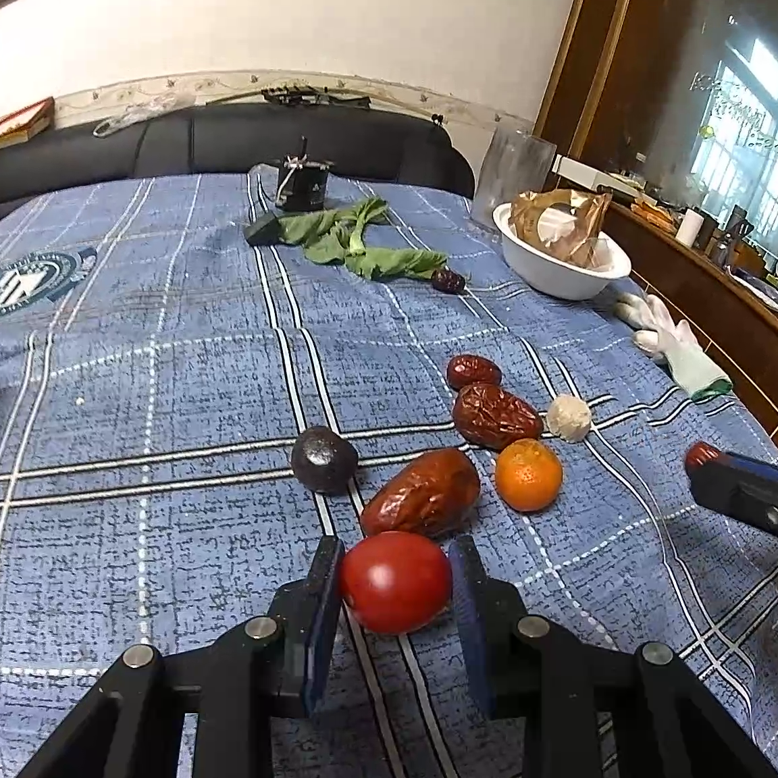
Someone behind the camera has a finger on the dark round fruit at 322,458. Should I tell them to slide it right or left to reach the orange at 528,476? Format: JSON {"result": "right"}
If a robot sorting these two by position mixed up its rule and ordered them left-to-right instead of right-to-left, which comes first, the dark round fruit at 322,458 or the orange at 528,476? Format: JSON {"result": "the dark round fruit"}
